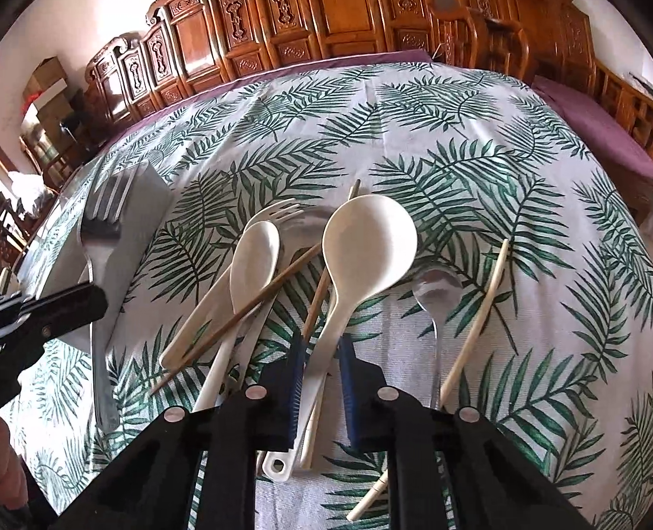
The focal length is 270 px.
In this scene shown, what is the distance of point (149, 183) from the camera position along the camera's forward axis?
22.0 centimetres

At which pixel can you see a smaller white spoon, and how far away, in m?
(254, 254), 0.171 m

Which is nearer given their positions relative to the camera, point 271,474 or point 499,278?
point 271,474

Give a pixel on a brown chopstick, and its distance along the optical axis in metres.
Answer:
(319, 297), 0.159 metres

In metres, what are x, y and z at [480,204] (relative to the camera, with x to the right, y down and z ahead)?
(0.119, -0.048, 0.177)

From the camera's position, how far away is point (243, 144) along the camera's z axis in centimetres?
29.1

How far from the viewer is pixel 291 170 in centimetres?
23.5

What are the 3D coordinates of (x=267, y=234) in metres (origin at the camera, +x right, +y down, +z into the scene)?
(-0.038, -0.020, 0.172)

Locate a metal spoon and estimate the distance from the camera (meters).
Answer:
(435, 288), 0.148 meters

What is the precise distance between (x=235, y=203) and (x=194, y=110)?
39.6 cm

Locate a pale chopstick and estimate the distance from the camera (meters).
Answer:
(483,305), 0.134 meters

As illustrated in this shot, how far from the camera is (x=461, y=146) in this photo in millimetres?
218

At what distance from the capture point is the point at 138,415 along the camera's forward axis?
0.443 feet

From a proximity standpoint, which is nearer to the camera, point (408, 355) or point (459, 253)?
point (408, 355)

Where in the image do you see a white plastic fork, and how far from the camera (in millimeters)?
[280,211], 193 millimeters

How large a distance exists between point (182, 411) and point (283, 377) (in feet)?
0.120

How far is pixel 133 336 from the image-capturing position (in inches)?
6.80

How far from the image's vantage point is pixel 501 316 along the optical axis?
0.131 metres

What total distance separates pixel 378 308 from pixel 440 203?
0.097m

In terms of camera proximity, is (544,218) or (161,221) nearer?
(544,218)

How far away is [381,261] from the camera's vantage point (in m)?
0.150

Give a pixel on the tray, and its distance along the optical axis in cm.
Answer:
[146,189], 21.8 cm

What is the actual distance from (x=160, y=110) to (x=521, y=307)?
5.445ft
